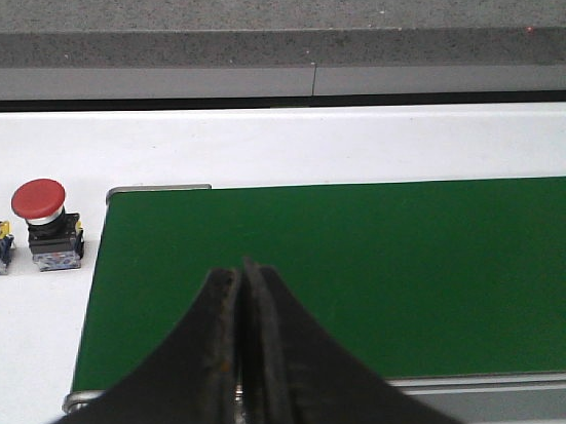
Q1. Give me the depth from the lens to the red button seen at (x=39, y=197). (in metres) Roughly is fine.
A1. Somewhere near 0.37 m.

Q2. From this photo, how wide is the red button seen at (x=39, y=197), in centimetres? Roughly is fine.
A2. 4 cm

